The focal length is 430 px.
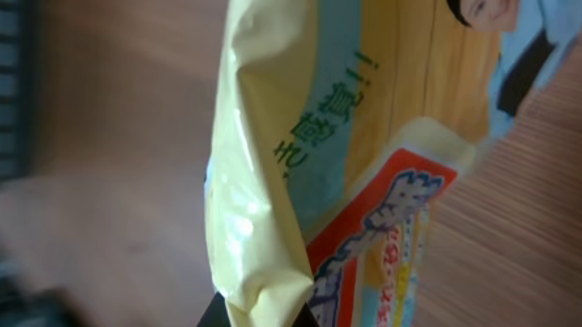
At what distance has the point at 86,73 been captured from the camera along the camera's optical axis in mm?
432

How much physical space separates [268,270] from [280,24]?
0.131ft

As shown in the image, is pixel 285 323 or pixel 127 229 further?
pixel 127 229

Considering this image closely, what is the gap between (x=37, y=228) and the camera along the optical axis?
0.568m

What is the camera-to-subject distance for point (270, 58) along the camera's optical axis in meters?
0.070

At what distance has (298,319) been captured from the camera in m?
0.073

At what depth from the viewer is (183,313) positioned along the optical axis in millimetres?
388

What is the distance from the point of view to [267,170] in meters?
0.068

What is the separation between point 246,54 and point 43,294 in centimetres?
61.0

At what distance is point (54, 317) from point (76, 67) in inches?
12.26

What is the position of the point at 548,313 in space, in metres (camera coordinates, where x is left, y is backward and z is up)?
(-0.121, -0.213, -0.070)

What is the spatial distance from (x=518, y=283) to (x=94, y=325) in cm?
46.8

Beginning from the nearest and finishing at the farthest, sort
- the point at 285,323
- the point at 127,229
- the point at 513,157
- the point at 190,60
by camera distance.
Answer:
the point at 285,323, the point at 513,157, the point at 190,60, the point at 127,229

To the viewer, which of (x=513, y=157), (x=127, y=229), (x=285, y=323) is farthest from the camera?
(x=127, y=229)

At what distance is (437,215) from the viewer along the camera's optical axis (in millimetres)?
236

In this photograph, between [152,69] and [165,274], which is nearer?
[152,69]

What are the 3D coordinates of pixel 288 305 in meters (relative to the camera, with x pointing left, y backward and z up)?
(0.001, -0.066, -0.022)

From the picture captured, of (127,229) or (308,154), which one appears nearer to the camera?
(308,154)

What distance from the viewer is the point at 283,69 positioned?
0.238 feet

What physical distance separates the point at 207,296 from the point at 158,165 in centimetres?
12.2

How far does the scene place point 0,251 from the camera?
2.230ft

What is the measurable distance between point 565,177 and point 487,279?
6.4cm

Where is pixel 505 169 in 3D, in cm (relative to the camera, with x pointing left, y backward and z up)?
(-10.3, -21.3, -0.3)
